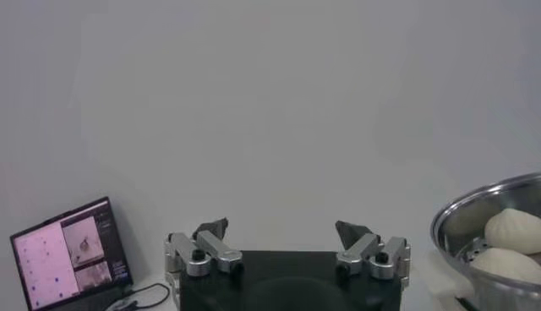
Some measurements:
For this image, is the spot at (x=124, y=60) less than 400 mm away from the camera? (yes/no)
no
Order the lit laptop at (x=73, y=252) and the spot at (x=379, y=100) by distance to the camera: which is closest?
spot at (x=379, y=100)
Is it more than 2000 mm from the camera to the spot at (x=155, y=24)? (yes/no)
no
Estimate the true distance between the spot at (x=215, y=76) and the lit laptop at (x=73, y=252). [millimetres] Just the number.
660
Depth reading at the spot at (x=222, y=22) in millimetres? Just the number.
716
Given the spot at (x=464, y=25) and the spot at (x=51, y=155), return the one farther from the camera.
spot at (x=51, y=155)
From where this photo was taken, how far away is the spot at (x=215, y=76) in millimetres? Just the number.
734
